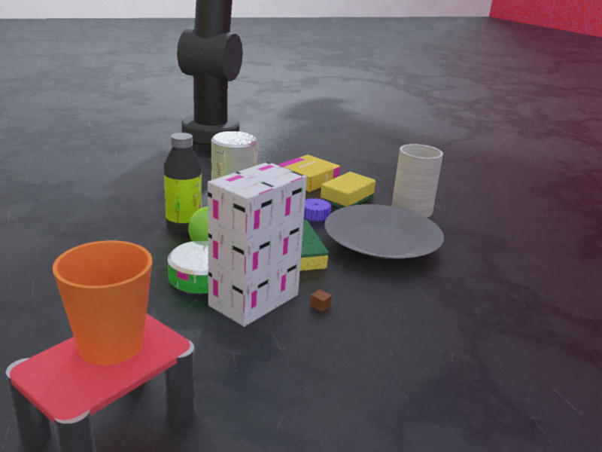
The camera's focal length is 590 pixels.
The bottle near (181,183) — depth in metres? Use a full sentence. The photo places the bottle near (181,183) at a depth of 0.842 m.
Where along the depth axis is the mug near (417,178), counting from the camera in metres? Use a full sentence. The z-distance from the camera to the mug near (417,178) is 0.944 m.
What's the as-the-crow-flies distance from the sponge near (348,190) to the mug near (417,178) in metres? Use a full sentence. Measured in 3D, the distance from the sponge near (348,190) to the mug near (417,178) is 0.115 m.
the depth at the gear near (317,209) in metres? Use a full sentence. The range from the camera to the gear near (317,209) is 0.934 m.
